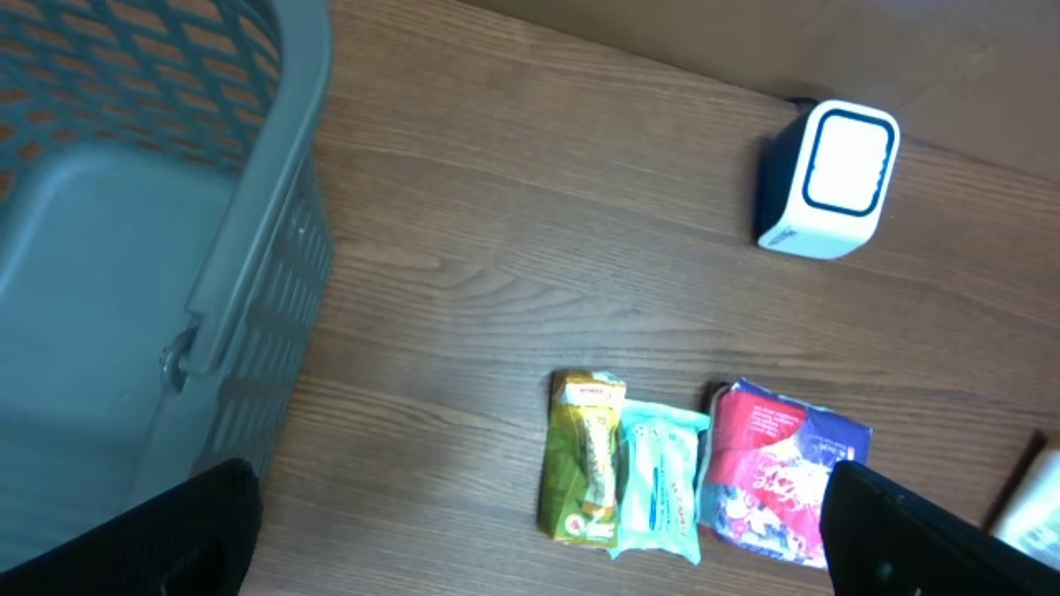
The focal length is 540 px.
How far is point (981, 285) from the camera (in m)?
0.552
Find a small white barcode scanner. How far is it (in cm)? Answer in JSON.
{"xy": [833, 151], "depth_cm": 46.2}
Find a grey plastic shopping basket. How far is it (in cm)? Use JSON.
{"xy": [168, 237], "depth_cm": 42.5}
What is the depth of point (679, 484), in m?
0.447
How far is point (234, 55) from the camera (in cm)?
26.0
